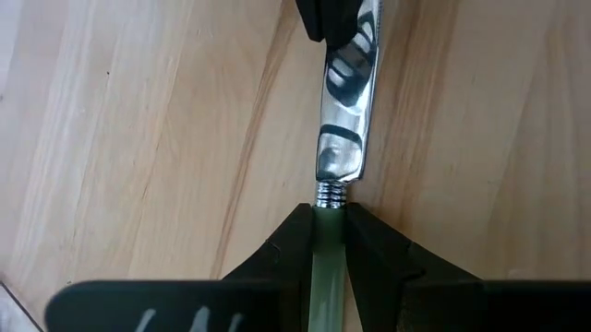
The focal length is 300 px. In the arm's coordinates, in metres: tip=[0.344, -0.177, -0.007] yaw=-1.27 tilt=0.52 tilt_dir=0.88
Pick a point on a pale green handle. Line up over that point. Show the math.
Pale green handle: pixel (329, 254)
Spot straight below the gripper: (325, 220)
Offset right in the image ≈ 0.003 m
Offset up in the image ≈ -0.009 m
Image right, in the arm's axes = (cos(yaw), sin(yaw)) = (cos(-1.27), sin(-1.27)) = (0.296, -0.955)
Image up, in the arm's axes = (-sin(yaw), cos(yaw)) = (0.955, 0.296)
Move = offset right × image right + offset up × image up = 0.003 × (0.296, -0.955) + (-0.009) × (0.955, 0.296) = (-0.008, -0.006) m
Target = tip + move = (0.344, -0.177) + (-0.008, -0.006) = (0.336, -0.183) m
Length of the move = √((-0.008)² + (-0.006)²) = 0.010 m
Lined up before the move (within 0.02 m)? 0.010 < 0.02, so yes
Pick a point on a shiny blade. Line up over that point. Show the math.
Shiny blade: pixel (346, 120)
Spot straight below the gripper: (325, 220)
Offset right in the image ≈ 0.009 m
Offset up in the image ≈ 0.034 m
Image right, in the arm's axes = (cos(yaw), sin(yaw)) = (cos(-1.27), sin(-1.27)) = (0.296, -0.955)
Image up, in the arm's axes = (-sin(yaw), cos(yaw)) = (0.955, 0.296)
Move = offset right × image right + offset up × image up = 0.009 × (0.296, -0.955) + 0.034 × (0.955, 0.296) = (0.035, 0.001) m
Target = tip + move = (0.344, -0.177) + (0.035, 0.001) = (0.379, -0.176) m
Length of the move = √(0.035² + 0.001²) = 0.035 m
Lined up before the move (within 0.02 m)? 0.035 ≥ 0.02, so no
